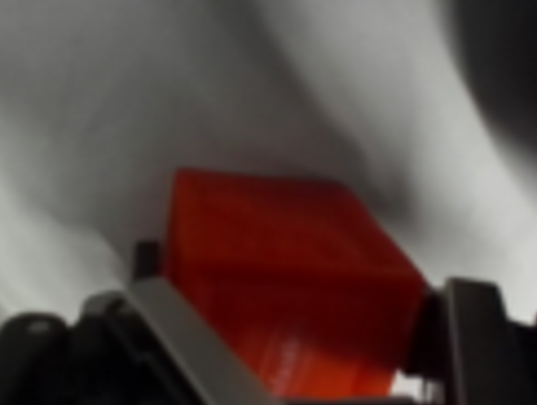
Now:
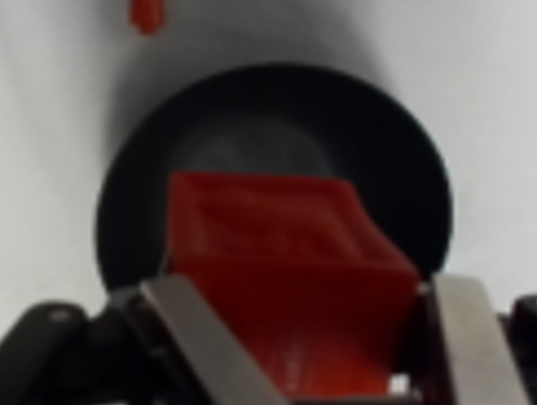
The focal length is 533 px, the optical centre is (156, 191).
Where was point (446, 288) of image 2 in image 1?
on the gripper
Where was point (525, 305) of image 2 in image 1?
on the gripper
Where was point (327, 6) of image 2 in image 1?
out of view
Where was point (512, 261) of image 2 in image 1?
out of view
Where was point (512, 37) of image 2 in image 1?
out of view
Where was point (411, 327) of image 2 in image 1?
on the gripper
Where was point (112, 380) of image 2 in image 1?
on the gripper
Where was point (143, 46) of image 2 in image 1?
out of view
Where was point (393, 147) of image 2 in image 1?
out of view
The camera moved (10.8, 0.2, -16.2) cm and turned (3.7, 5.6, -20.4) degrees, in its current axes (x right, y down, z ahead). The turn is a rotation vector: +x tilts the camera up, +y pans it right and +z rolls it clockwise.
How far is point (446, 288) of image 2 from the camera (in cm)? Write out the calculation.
Same point in image 1: it moves with the camera, so can't triangulate
Depth ≈ 10.8 cm
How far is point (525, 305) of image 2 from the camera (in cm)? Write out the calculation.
Same point in image 1: it moves with the camera, so can't triangulate
Depth ≈ 10.8 cm
